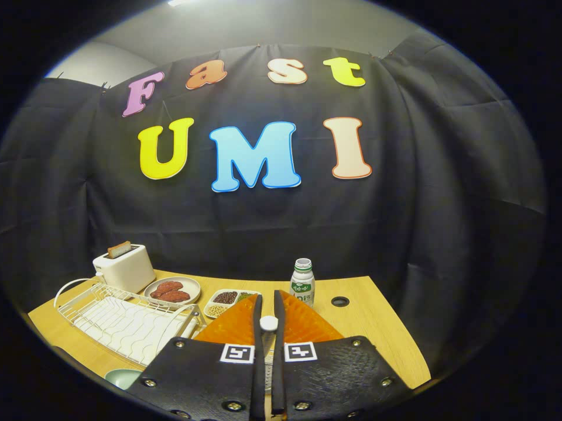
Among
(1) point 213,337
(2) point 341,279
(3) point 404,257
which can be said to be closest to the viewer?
(1) point 213,337

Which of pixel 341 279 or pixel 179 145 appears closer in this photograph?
pixel 341 279

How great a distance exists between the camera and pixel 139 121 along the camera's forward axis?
26.80 inches

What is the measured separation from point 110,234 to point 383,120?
1473 millimetres

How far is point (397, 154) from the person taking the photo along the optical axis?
0.674 metres

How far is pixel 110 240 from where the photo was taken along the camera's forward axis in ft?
2.316

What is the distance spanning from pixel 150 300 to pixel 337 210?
2.436 feet

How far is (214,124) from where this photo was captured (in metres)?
0.711

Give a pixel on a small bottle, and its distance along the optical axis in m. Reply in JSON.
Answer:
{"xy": [302, 282], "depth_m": 0.396}

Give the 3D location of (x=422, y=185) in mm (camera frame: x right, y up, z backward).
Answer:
(580, 126, -624)

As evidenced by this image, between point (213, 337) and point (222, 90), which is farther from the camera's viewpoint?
point (222, 90)

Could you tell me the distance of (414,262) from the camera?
0.652m

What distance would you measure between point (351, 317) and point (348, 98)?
37.68 inches

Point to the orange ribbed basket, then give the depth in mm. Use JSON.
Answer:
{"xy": [236, 329], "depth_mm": 79}

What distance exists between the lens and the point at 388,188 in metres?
0.705

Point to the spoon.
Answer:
[268, 323]

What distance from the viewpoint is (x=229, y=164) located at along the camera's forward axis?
730 mm

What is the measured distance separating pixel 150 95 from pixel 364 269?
1.486m

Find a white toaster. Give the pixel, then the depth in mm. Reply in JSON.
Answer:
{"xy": [124, 267], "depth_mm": 441}

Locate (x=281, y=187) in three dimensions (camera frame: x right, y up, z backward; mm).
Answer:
(4, 103, -739)

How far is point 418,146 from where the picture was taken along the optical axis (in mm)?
613

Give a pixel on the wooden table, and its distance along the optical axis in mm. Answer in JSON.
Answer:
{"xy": [370, 327], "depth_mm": 360}

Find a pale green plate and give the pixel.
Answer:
(122,376)
